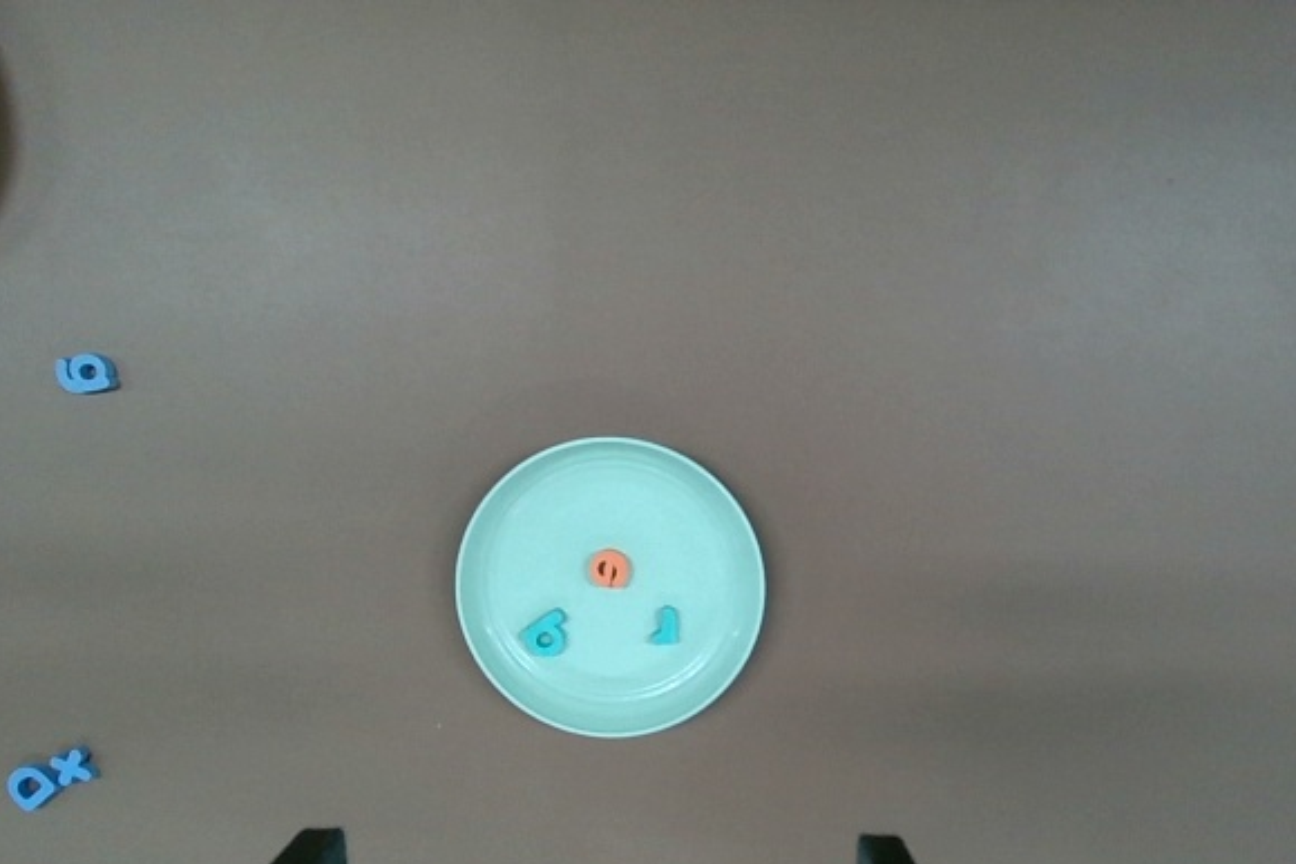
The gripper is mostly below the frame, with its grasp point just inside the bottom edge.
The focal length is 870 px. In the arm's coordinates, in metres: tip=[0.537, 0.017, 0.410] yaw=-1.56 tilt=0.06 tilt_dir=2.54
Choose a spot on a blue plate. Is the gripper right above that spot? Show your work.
Blue plate: at (604, 653)
Where the gripper would land: (664, 529)
Gap right in the picture ≈ -0.042 m
Gap up in the picture ≈ -0.085 m
Picture right, in the arm's axes = (cos(yaw), sin(yaw)) = (cos(-1.56), sin(-1.56)) = (0.011, -1.000)
Picture up, in the arm's axes = (-sin(yaw), cos(yaw)) = (1.000, 0.011)
Move = gap right · picture right + gap up · picture up = -0.042 · (0.011, -1.000) + (-0.085) · (1.000, 0.011) = (-0.085, 0.041) m
Goal = tip + move = (0.537, 0.017) + (-0.085, 0.041) = (0.452, 0.058) m
Distance to move = √((-0.085)² + 0.041²) = 0.094 m
Lined up (within 0.02 m)? 0.094 ≥ 0.02, so no
